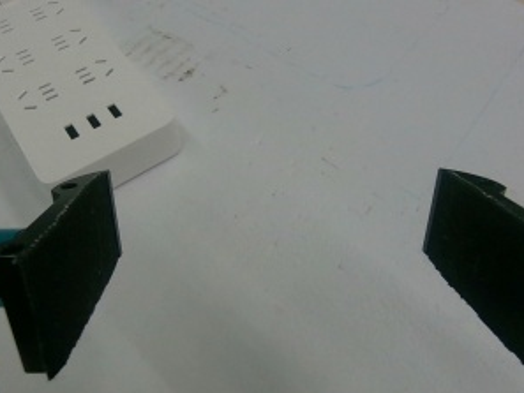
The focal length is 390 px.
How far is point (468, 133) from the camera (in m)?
0.262
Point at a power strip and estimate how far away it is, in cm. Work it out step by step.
Pixel: (87, 115)
Edge pixels: (0, 110), (114, 47)
Apparent span = √((114 − 0)² + (110 − 47)²) = 130 px
True span ≈ 8.4 cm
Depth = focal length × true span / apparent span = 390 × 8.4 / 130 = 25.2 cm
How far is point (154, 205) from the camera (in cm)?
23.2
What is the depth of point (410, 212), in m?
0.229
